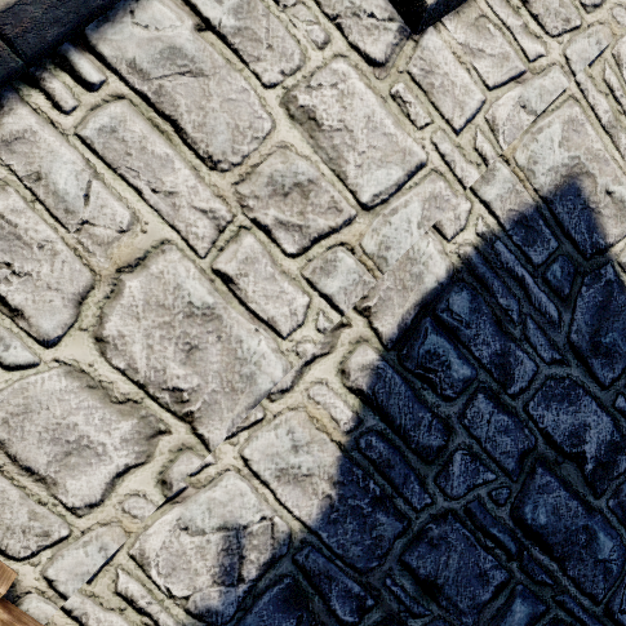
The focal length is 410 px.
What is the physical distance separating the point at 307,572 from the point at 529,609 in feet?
6.33

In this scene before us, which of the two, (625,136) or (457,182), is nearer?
(457,182)

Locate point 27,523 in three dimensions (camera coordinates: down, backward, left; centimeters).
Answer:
(117, -246, 160)

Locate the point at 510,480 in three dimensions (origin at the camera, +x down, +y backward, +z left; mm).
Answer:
(1283, -3293, -1532)

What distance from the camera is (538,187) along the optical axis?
3.08 m

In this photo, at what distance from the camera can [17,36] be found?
2028 mm

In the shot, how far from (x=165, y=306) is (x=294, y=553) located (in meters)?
1.86

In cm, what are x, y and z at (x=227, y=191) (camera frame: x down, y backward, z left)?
(-76, -250, 52)

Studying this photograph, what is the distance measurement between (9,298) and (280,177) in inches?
66.0

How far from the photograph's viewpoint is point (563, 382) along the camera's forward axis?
3327 mm

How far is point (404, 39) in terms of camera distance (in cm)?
266

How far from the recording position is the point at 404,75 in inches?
106

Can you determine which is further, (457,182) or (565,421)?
(565,421)

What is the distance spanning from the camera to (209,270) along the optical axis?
8.31 feet

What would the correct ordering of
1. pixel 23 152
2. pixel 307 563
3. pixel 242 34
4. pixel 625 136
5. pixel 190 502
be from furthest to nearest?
1. pixel 625 136
2. pixel 307 563
3. pixel 190 502
4. pixel 242 34
5. pixel 23 152

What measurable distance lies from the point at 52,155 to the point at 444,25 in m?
2.67

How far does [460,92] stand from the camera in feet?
9.19

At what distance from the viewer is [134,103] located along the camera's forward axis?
7.61ft

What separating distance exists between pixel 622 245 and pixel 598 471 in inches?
74.1

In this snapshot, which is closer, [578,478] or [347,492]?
[347,492]

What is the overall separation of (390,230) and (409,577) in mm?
2511

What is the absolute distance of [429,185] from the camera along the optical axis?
282cm

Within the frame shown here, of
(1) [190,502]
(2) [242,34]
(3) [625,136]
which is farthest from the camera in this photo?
(3) [625,136]
